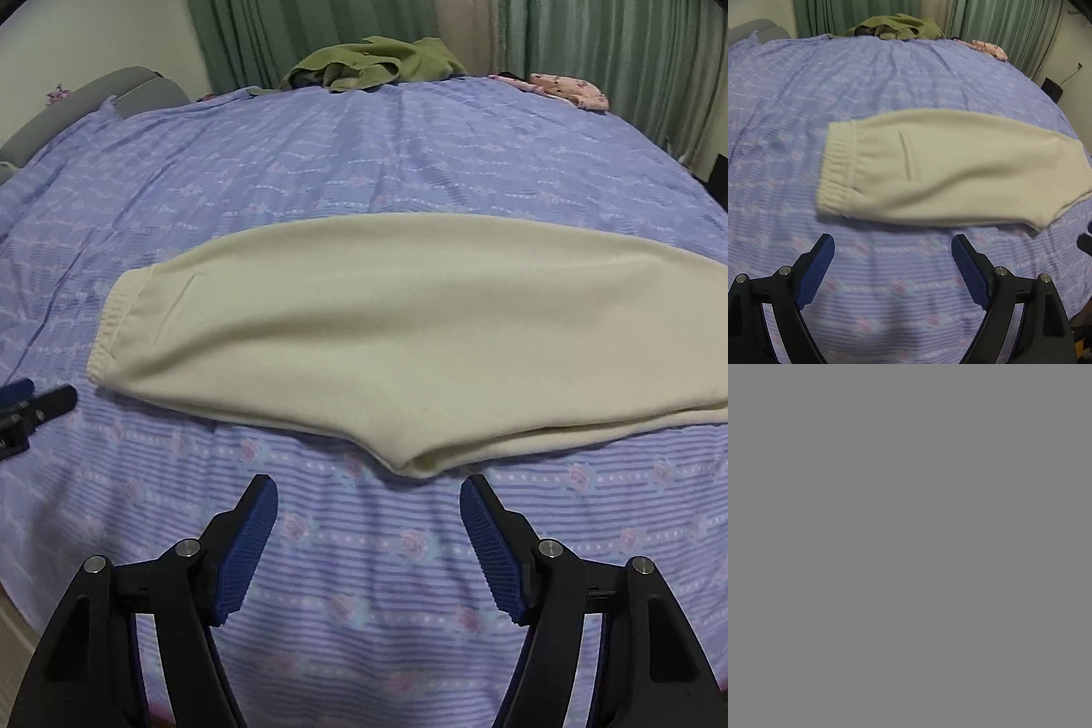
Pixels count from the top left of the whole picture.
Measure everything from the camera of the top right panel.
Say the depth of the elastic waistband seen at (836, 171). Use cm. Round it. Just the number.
21
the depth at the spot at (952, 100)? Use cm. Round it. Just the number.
38
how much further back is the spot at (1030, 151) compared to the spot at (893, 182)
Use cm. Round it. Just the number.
11
